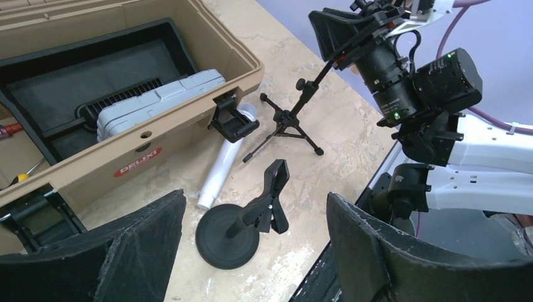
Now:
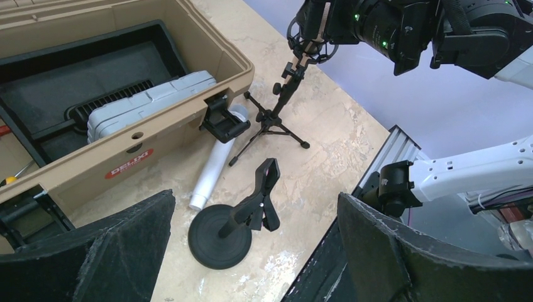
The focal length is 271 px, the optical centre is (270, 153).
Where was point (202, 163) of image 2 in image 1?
[210, 162]
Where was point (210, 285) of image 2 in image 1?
[217, 285]
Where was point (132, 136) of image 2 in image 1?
[141, 135]
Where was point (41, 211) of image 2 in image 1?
[51, 209]
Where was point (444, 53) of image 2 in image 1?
moved
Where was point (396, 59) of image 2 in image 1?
moved
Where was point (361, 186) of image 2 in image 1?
[370, 187]
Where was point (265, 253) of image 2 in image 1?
[272, 254]
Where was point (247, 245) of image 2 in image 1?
[255, 246]
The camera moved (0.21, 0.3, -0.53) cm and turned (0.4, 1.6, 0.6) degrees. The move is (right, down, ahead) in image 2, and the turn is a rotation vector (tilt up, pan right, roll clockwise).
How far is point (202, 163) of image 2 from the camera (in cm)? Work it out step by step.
Same point in image 1: (210, 162)
Lens distortion: small
Corrected for the turn = (210, 162) rotated by (-0.4, -1.6, -0.6) degrees = (202, 165)
Disparity in y = 165 - 163 = 2 px, too small to triangulate
Estimated depth: about 52.3 cm
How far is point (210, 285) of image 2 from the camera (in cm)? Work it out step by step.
Same point in image 1: (217, 285)
Lens distortion: small
Corrected for the turn = (217, 285) rotated by (-0.4, -1.6, -0.6) degrees = (210, 289)
Disparity in y = 289 - 285 = 4 px, too small to triangulate
Estimated depth: about 43.1 cm
